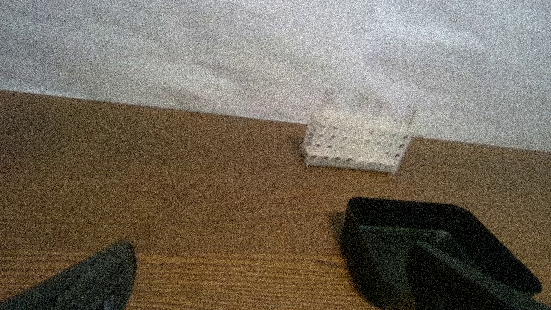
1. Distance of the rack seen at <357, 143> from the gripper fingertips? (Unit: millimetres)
429 millimeters.
